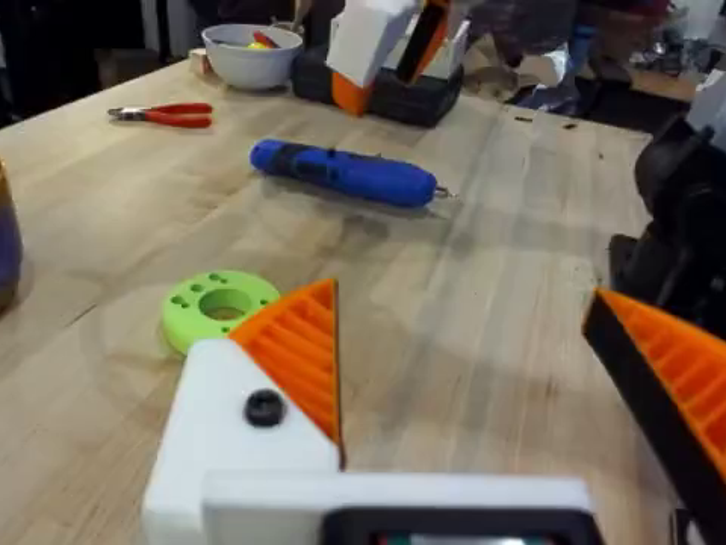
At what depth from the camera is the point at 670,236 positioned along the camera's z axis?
1.449 feet

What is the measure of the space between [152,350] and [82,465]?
0.10 metres

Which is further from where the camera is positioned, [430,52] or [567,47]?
[567,47]

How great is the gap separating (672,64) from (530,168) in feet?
3.35

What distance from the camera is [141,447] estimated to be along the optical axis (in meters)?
0.32

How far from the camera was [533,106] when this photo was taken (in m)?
1.01

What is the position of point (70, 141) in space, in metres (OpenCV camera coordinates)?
(-0.348, -0.156, 0.640)

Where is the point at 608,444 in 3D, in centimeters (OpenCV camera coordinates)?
(16.0, 11.2, 36.8)

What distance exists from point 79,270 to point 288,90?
0.53m

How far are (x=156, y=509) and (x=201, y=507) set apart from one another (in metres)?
0.01

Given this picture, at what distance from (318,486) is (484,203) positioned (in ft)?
1.84

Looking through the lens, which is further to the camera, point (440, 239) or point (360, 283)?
point (440, 239)

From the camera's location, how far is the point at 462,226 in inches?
22.88

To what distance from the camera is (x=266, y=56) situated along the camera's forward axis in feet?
2.62

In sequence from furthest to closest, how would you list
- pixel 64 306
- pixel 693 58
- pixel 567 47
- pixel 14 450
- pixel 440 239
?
pixel 693 58, pixel 567 47, pixel 440 239, pixel 64 306, pixel 14 450

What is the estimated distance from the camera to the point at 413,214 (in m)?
0.59

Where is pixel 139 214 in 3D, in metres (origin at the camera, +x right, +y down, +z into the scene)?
(-0.217, -0.057, 0.525)

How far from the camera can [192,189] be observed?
57.7 cm

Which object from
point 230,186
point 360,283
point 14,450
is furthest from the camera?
point 230,186

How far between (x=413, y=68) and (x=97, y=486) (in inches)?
15.86

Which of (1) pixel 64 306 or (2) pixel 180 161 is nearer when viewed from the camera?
(1) pixel 64 306

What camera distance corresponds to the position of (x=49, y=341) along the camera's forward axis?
0.38 metres

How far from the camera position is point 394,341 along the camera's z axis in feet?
1.39
